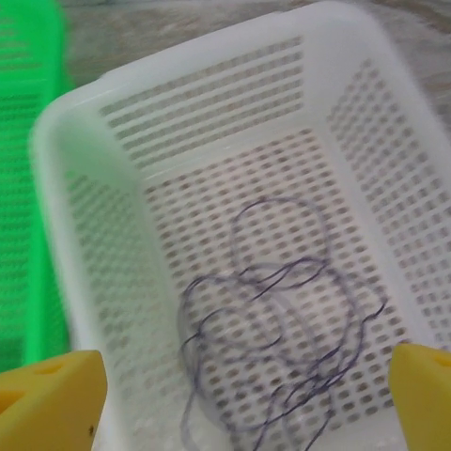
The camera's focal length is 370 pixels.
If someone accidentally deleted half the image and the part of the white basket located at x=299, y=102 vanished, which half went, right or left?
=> Right
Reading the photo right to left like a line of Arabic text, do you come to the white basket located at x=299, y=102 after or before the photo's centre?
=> Before
